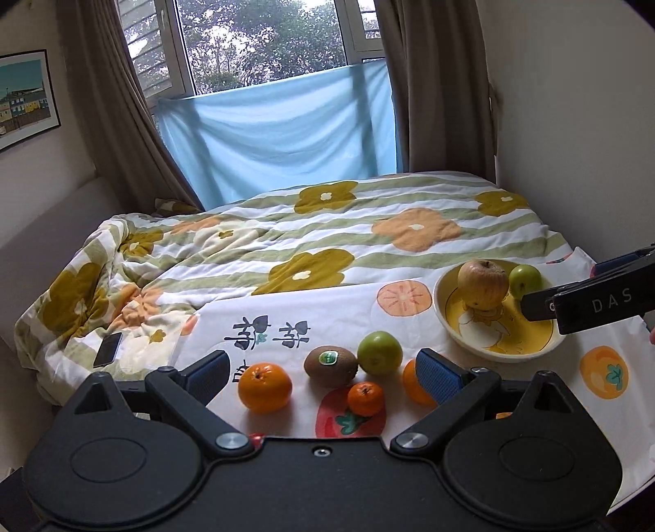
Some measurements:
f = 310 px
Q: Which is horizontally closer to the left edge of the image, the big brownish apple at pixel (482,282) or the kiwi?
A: the kiwi
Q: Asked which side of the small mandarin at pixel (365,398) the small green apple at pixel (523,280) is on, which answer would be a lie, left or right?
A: left
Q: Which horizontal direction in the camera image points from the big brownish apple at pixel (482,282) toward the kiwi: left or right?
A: left
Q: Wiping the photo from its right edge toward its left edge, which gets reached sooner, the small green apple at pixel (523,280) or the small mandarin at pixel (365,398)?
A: the small green apple
